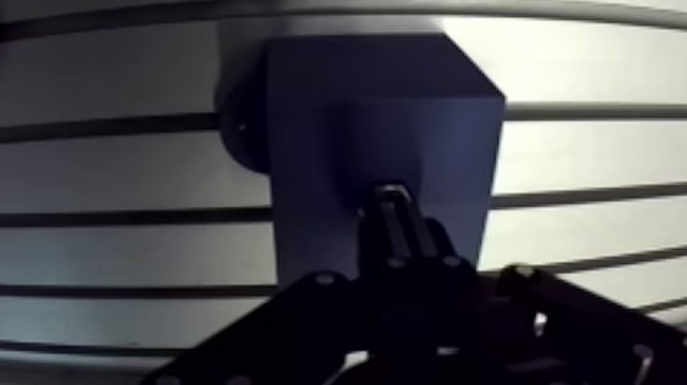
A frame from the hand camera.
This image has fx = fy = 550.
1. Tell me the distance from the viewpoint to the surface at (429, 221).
Close to 172 mm.
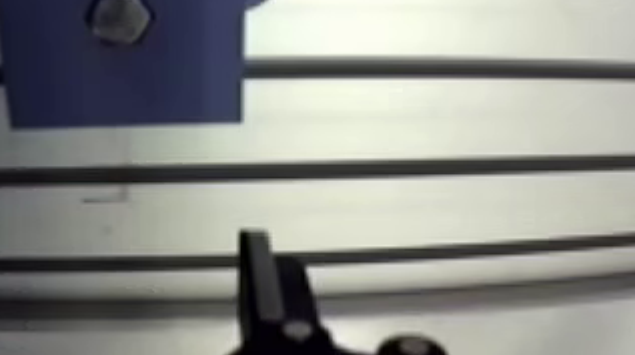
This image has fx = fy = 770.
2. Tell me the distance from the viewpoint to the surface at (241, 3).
Close to 219 mm.
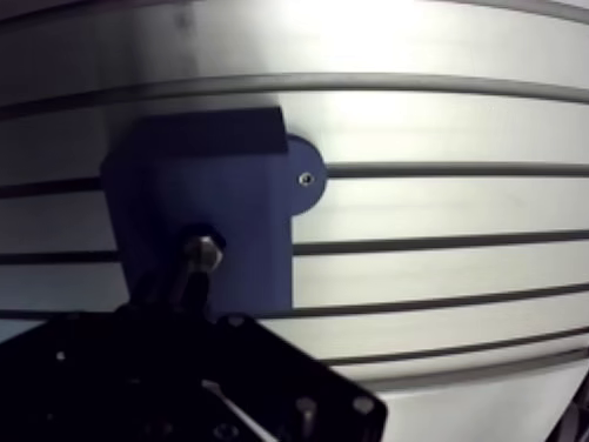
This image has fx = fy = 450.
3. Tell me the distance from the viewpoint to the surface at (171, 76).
Close to 214 mm.
